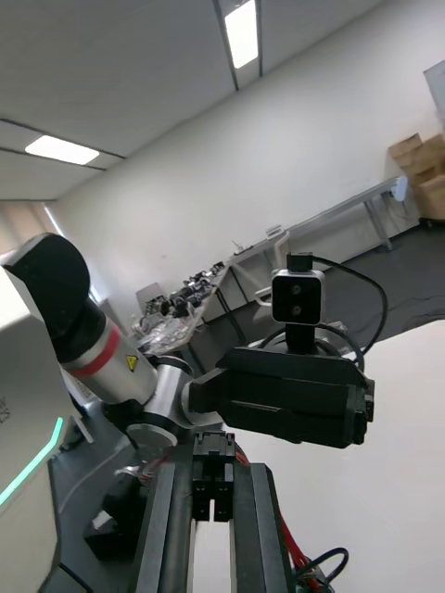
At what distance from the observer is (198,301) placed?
3727mm

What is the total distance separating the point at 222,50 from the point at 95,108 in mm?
1430

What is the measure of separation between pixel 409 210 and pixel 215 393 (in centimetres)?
569.3

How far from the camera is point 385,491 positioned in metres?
0.626

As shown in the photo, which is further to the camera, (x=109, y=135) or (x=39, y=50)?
(x=109, y=135)

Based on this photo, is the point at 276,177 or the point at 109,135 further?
the point at 276,177

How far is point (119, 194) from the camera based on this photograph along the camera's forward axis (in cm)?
555.9

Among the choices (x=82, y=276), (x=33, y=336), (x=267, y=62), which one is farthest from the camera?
(x=267, y=62)

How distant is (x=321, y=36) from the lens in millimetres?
4564

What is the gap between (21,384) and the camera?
0.267 metres

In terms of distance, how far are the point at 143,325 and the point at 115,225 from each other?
2.563m

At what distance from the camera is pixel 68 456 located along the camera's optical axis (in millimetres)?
3461

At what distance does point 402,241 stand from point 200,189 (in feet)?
9.796

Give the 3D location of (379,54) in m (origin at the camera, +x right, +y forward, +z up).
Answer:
(2.070, 4.597, 3.110)

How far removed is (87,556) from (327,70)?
5.644 m

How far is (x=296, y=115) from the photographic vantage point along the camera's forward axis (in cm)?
493.9

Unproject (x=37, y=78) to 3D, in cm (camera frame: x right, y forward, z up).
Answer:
(-138.0, 276.7, 168.7)

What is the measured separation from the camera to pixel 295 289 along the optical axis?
0.299m

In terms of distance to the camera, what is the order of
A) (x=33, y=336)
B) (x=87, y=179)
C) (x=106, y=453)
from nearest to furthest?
1. (x=33, y=336)
2. (x=106, y=453)
3. (x=87, y=179)

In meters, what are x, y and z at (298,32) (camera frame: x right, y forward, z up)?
(0.947, 4.183, 3.077)

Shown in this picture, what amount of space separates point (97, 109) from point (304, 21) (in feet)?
8.169

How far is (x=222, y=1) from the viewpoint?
2965 millimetres

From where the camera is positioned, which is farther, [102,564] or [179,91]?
[179,91]
